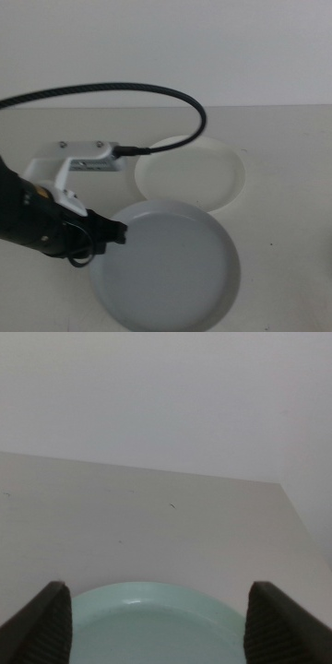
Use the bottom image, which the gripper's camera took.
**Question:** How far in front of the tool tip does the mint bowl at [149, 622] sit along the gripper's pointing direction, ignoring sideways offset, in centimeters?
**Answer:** 18.7 centimeters

